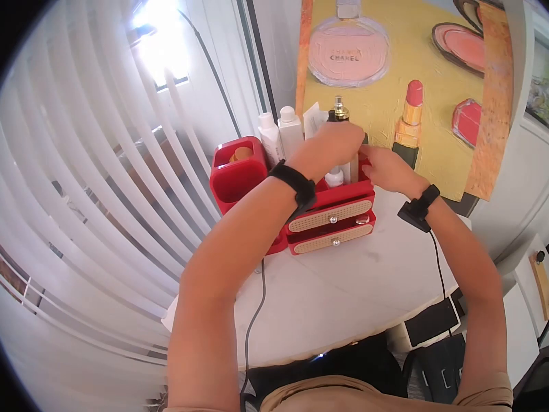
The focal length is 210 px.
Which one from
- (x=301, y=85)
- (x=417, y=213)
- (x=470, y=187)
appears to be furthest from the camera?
(x=301, y=85)

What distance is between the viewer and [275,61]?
984 mm

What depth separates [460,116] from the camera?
510 millimetres

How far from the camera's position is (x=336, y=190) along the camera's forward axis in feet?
1.415

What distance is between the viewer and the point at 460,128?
522 mm

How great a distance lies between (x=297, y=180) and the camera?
26.0cm

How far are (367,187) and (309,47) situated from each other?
0.801m

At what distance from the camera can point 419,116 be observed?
0.622m

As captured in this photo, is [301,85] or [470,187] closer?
[470,187]

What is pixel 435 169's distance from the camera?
65.1 centimetres

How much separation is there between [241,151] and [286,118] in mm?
122

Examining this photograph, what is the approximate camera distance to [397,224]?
1.672 ft

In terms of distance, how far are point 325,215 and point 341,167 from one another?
11.1 cm

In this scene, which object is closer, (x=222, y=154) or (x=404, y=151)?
(x=222, y=154)

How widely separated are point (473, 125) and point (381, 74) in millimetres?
433

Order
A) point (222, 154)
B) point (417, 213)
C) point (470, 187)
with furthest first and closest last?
point (470, 187), point (222, 154), point (417, 213)

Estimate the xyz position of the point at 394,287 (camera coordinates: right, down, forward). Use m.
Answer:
(0.283, 0.195, 0.414)

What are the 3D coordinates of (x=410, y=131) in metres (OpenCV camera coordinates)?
(0.525, -0.306, 0.668)

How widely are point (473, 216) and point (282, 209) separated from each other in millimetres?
1121

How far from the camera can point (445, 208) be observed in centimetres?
25.5

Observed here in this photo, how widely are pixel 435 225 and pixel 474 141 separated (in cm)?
62.7

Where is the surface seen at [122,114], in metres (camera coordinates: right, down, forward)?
(-0.514, -0.304, 0.514)

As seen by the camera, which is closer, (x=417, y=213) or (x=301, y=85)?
(x=417, y=213)
